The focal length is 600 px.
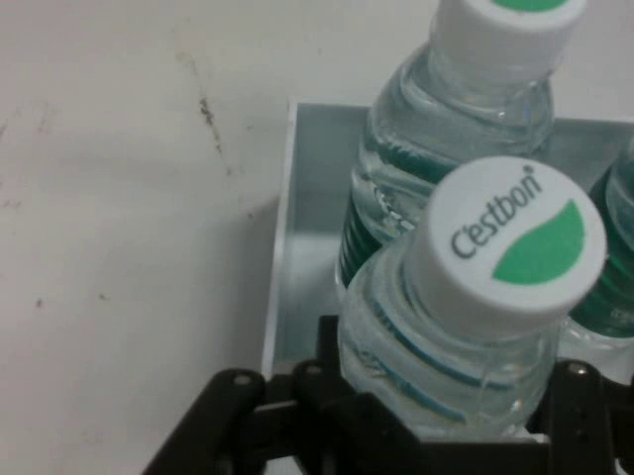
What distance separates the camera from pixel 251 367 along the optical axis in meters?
0.284

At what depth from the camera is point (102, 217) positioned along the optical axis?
316mm

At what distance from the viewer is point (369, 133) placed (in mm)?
189

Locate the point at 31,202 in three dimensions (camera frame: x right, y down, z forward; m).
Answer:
(-0.151, -0.018, 0.319)

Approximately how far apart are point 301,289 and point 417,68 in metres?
0.160

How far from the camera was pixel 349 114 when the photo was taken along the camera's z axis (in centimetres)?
26.3

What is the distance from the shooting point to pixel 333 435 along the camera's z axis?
4.31 inches

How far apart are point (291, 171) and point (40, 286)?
0.144 metres

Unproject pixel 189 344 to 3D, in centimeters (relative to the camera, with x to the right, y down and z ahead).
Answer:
(-6.1, 5.2, 28.8)

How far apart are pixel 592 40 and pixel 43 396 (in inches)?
14.66

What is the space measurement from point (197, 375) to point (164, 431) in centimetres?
2.8

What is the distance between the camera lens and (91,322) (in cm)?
29.2

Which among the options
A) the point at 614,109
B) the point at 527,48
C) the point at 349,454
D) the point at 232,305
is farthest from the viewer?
the point at 614,109

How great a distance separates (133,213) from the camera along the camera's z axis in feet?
1.043

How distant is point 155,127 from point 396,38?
0.521 ft

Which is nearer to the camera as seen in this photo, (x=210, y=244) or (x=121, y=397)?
(x=121, y=397)

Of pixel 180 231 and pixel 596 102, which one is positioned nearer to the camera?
pixel 180 231

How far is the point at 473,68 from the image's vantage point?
5.59 inches

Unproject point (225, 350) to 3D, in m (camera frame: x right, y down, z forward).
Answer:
(-0.044, 0.055, 0.287)

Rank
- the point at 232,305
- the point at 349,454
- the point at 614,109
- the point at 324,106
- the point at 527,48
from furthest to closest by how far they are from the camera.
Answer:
the point at 614,109 → the point at 232,305 → the point at 324,106 → the point at 527,48 → the point at 349,454

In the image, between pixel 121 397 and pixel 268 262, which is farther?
pixel 268 262

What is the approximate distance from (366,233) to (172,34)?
0.235 meters

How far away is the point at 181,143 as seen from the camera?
0.338 m
